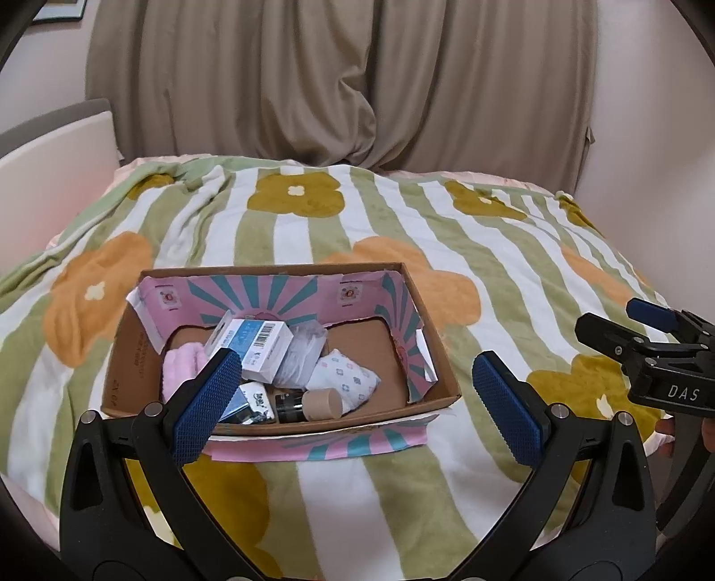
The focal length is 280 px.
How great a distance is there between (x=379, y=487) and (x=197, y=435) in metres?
0.220

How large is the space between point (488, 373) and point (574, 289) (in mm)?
527

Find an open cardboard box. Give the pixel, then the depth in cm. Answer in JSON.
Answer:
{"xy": [436, 357], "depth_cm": 23.8}

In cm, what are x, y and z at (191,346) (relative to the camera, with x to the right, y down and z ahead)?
(-18.1, 8.0, 25.2)

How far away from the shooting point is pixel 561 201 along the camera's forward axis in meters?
0.884

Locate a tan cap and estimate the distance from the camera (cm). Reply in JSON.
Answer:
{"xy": [319, 403], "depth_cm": 23.3}

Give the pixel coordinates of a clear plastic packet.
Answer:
(302, 353)

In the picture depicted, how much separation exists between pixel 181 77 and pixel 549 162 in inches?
63.97

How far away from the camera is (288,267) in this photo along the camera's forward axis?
286 millimetres

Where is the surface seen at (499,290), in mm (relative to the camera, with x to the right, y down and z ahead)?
(248, 30, 435)

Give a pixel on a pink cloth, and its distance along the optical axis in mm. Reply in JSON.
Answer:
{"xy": [181, 364], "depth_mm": 233}

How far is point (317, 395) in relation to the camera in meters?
0.239

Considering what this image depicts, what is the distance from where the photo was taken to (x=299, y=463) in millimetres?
222

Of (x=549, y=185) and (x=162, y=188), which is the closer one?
(x=162, y=188)

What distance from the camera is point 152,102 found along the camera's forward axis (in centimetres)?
66.9

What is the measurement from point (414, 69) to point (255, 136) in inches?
24.28

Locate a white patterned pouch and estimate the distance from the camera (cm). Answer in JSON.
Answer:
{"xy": [344, 378], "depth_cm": 26.3}

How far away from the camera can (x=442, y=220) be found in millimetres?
637

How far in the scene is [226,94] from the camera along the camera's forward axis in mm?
721

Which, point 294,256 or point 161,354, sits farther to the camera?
point 294,256

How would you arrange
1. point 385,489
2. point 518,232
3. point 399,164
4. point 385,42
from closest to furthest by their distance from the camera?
point 385,489 → point 518,232 → point 385,42 → point 399,164

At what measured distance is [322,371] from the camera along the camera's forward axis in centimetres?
27.1

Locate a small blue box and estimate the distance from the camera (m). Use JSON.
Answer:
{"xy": [239, 402], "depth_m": 0.239}
